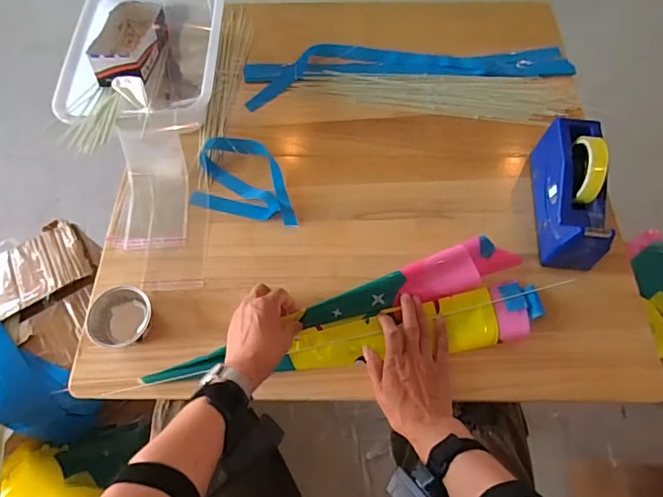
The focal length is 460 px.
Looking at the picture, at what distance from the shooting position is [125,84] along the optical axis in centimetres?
72.4

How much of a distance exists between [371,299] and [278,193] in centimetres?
22.3

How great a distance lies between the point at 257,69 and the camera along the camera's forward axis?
0.845 m

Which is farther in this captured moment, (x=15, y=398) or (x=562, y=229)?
(x=15, y=398)

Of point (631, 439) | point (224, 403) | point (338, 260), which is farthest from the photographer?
point (631, 439)

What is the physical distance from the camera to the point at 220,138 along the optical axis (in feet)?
2.492

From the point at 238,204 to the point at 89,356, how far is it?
298 millimetres

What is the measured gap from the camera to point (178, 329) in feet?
2.076

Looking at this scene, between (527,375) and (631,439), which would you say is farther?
(631,439)

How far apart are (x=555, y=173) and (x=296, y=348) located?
1.462 ft

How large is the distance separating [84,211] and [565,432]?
4.657 ft

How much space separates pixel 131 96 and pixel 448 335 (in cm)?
61.6

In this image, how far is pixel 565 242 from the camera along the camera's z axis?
2.003 ft

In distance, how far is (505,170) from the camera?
28.22 inches

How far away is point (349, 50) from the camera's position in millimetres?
868

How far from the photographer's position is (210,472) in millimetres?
408

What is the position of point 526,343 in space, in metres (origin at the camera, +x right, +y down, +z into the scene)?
(0.276, 0.135, 0.645)

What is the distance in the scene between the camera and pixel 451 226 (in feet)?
2.284

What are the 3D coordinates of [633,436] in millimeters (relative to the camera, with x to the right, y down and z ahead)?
(667, 415, 1006)

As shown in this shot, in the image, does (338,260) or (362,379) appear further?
(338,260)

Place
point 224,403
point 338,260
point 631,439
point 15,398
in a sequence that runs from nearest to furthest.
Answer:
point 224,403 → point 338,260 → point 15,398 → point 631,439

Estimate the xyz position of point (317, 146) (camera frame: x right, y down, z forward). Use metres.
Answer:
(-0.023, -0.173, 0.768)

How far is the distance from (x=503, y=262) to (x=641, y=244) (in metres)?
0.772
